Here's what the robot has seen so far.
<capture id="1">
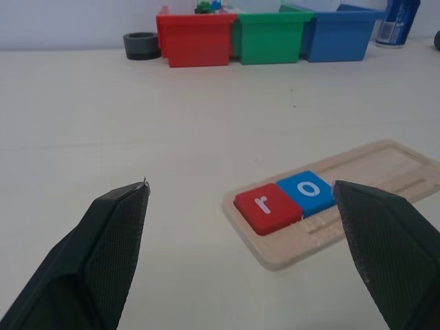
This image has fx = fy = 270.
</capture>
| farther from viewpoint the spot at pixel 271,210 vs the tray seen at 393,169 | the tray seen at 393,169 |
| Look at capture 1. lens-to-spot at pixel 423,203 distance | 0.18 m |
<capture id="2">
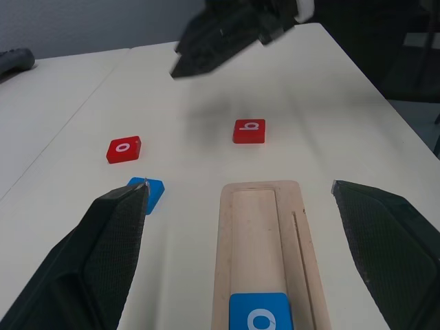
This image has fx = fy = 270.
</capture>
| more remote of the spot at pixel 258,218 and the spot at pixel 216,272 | the spot at pixel 258,218 |
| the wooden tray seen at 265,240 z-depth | 0.18 m |
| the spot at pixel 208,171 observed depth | 0.25 m |
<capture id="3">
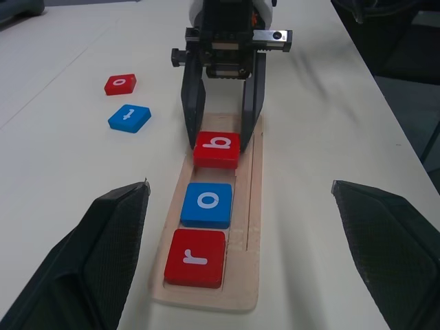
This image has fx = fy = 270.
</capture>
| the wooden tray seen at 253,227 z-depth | 0.17 m |
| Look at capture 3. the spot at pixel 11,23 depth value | 0.53 m |
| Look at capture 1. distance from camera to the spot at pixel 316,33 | 0.46 m |
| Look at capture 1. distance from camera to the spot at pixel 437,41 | 0.58 m |
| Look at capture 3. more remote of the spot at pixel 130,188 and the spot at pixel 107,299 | the spot at pixel 130,188 |
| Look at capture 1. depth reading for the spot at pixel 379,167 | 0.21 m |
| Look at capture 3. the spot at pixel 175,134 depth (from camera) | 0.23 m |
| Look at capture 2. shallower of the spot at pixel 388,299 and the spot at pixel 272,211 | the spot at pixel 388,299 |
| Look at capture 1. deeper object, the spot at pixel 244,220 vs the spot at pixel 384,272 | the spot at pixel 244,220 |
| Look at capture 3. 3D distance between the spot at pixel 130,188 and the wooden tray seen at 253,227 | 0.10 m |
